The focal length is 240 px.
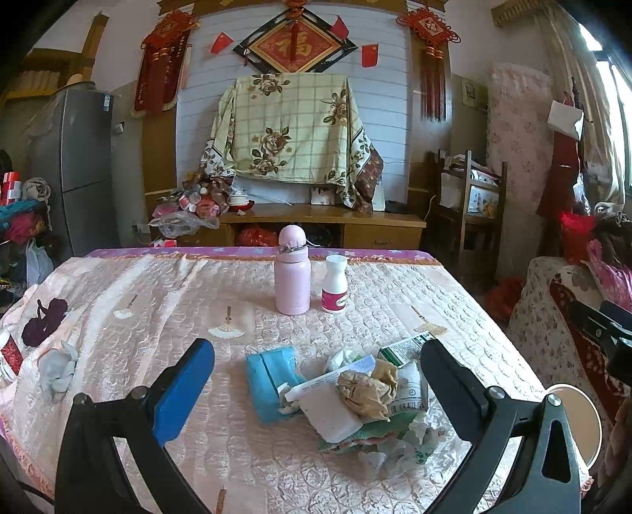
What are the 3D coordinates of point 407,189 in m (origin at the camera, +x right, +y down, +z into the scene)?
(0.696, -0.618, 1.675)

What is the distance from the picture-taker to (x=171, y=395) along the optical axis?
2.57 inches

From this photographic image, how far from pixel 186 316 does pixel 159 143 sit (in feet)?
5.747

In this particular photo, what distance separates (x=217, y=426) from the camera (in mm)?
242

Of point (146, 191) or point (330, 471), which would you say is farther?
point (146, 191)

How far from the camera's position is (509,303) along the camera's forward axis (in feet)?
3.448

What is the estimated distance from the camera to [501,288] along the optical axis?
1.157 m

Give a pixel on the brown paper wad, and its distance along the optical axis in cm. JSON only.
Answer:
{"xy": [367, 390], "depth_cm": 20.1}

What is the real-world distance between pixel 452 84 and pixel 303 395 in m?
2.262

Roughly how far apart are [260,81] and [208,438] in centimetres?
177.6

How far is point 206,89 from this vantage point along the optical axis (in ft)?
4.192

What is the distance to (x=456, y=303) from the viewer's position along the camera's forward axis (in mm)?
515

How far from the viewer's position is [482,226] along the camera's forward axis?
1334mm

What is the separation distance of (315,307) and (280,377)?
8.62 inches

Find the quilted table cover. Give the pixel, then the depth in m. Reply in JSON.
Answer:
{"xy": [158, 285], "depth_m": 0.546}

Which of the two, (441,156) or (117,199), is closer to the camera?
(441,156)

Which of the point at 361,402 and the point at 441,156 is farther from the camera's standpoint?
the point at 441,156

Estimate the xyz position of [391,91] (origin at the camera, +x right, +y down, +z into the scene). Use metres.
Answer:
(0.557, -1.318, 1.352)

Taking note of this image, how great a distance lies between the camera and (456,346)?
37.8cm
